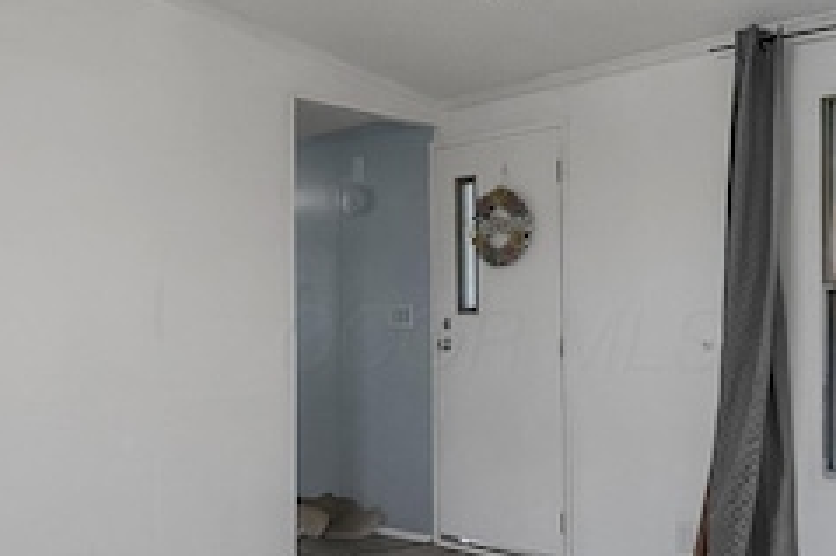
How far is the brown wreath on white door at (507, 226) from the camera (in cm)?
533.6
